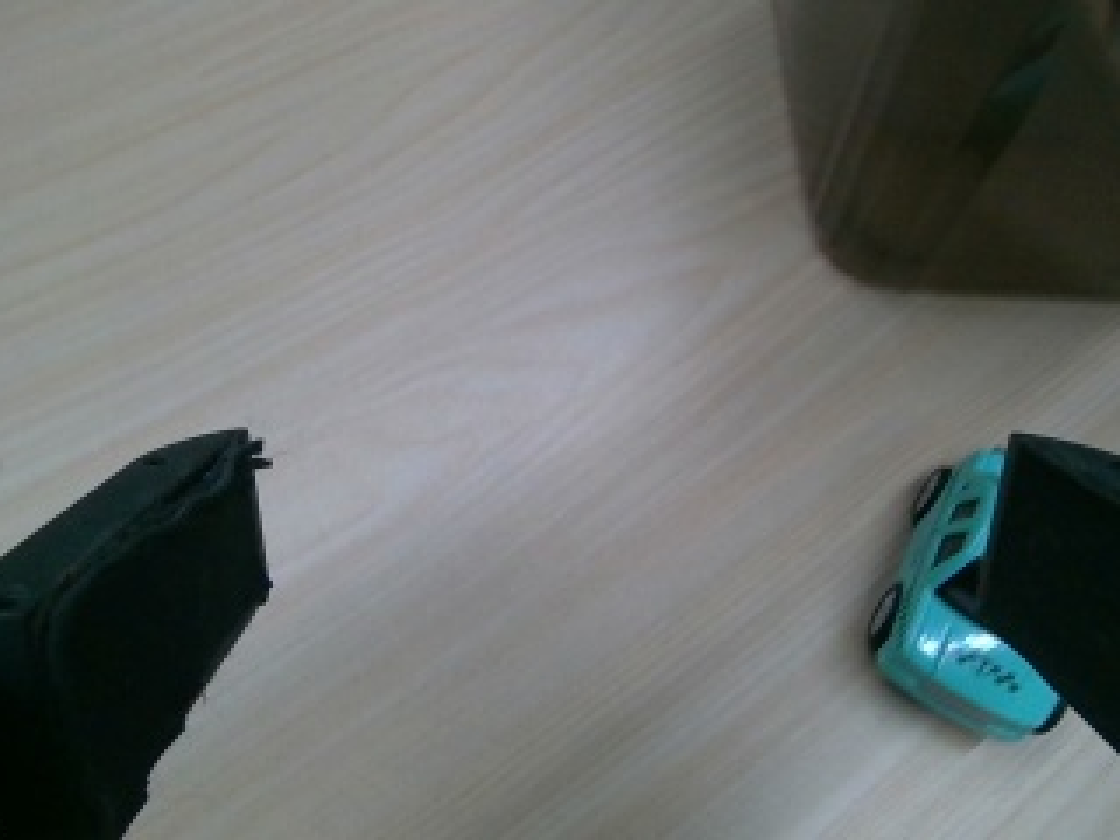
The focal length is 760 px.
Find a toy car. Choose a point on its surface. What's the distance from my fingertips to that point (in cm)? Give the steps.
Where the fingertips would meet: pixel (617, 470), depth ≈ 11.4 cm
Toy car: pixel (946, 614), depth ≈ 16.9 cm
Ahead = object depth - fingertip depth = 16.9 - 11.4 = 5.5 cm
Right of the fingertips ≈ 7.8 cm
Down from the fingertips ≈ 3.6 cm
Straight-line distance = √(ahead² + right² + down²) = √(5.5² + 7.8² + 3.6²) = 10.2 cm
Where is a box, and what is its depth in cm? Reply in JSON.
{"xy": [999, 159], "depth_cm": 18.0}
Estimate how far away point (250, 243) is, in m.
0.248
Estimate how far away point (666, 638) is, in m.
0.190
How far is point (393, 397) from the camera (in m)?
0.221
